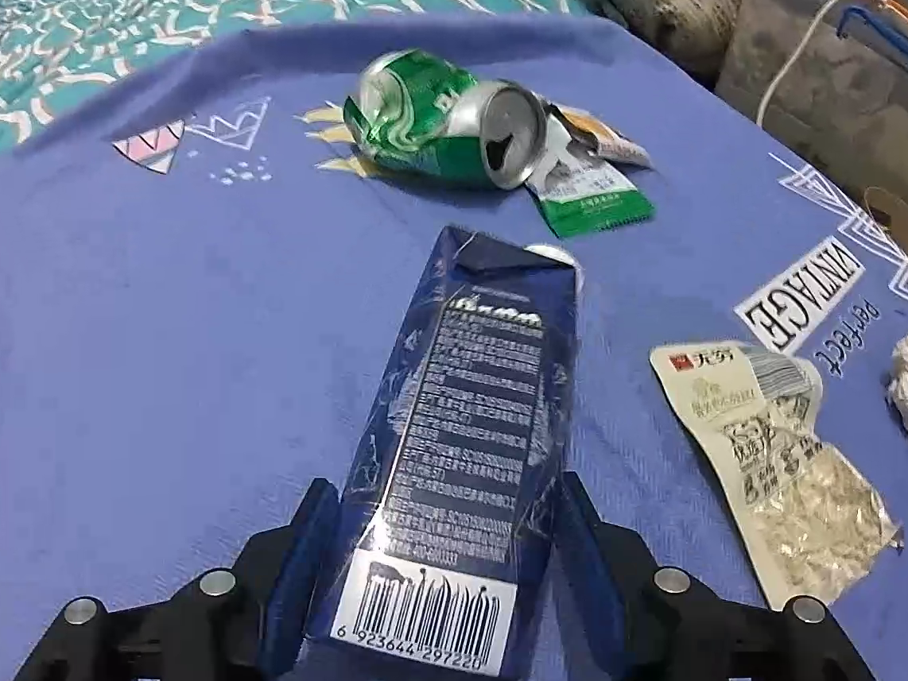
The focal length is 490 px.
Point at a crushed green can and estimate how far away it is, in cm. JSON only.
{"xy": [451, 117], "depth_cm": 21.4}
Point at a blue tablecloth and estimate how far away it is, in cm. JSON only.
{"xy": [102, 329], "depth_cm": 17.7}
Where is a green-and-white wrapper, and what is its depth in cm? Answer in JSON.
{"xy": [584, 195], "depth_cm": 23.6}
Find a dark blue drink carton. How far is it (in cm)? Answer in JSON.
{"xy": [466, 433], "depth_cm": 11.2}
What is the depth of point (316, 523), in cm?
9.6
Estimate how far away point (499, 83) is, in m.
0.21
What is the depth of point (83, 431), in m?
0.15
